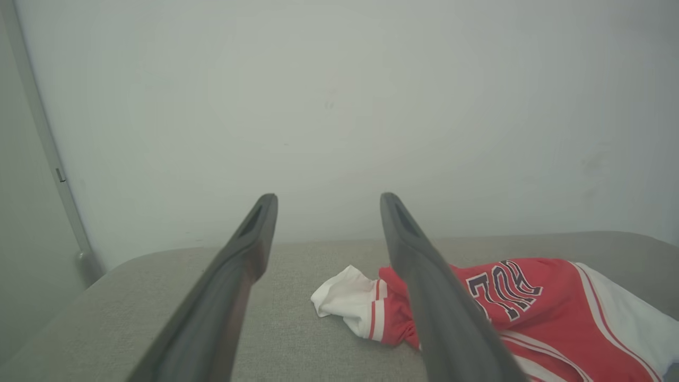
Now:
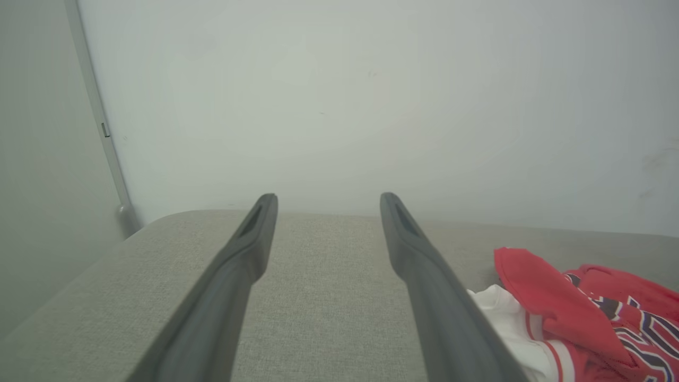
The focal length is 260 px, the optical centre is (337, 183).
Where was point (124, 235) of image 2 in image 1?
[85, 284]
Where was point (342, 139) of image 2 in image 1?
[307, 167]
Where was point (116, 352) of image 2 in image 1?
out of view
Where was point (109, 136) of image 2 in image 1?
[65, 180]
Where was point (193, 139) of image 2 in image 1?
[155, 178]
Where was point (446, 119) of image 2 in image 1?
[402, 141]
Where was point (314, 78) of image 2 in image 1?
[274, 111]
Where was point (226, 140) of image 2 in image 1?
[190, 176]
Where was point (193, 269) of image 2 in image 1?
[157, 316]
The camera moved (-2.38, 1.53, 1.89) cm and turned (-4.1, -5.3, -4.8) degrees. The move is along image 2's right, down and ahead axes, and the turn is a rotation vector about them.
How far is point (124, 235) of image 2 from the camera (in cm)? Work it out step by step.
Same point in image 1: (85, 284)
Lens distortion: too large to triangulate
Depth ≈ 70.6 cm
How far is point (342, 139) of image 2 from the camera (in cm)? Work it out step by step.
Same point in image 1: (307, 167)
Lens distortion: small
Corrected for the turn = (307, 167) rotated by (4.1, 5.3, 4.8) degrees = (333, 147)
Parallax in x = 333 − 342 = -9 px, too small to triangulate
Depth ≈ 61.8 cm
